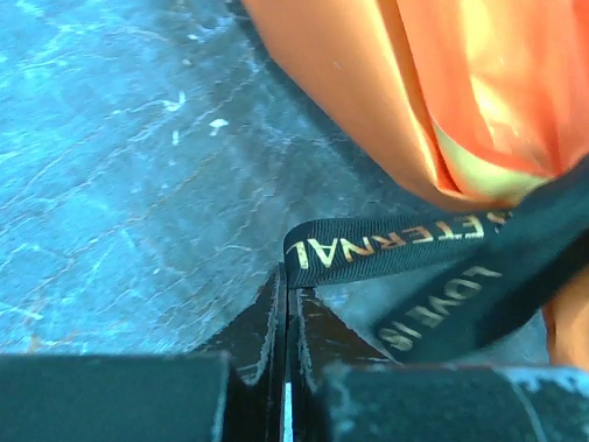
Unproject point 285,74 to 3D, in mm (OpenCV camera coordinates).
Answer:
(-5, -81, 252)

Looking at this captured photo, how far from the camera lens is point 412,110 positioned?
0.168 meters

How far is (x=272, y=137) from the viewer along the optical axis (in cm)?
24.2

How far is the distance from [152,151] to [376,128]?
10.9 centimetres

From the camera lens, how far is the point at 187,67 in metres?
0.239

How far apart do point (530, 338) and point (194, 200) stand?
19.8 cm

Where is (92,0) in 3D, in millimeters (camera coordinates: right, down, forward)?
(-105, -114, 234)

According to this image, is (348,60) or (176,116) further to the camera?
(176,116)

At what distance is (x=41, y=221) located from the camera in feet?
0.670

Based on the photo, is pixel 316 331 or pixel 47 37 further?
pixel 47 37

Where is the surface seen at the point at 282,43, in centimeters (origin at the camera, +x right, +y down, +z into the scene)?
(-0.6, -8.4, 21.7)

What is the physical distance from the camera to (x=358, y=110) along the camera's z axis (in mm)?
193

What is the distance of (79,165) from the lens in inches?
8.43

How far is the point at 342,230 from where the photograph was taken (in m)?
0.132

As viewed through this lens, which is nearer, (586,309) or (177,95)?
(586,309)

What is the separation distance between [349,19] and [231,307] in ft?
0.441

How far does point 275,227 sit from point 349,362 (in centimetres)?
15.6

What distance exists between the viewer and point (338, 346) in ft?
0.274

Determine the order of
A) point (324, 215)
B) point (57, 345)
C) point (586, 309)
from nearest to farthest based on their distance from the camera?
point (586, 309) → point (57, 345) → point (324, 215)

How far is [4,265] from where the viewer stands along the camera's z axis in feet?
0.644

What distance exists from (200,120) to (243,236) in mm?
64

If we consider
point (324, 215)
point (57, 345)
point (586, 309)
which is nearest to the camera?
point (586, 309)

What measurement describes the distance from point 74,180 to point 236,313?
98 millimetres
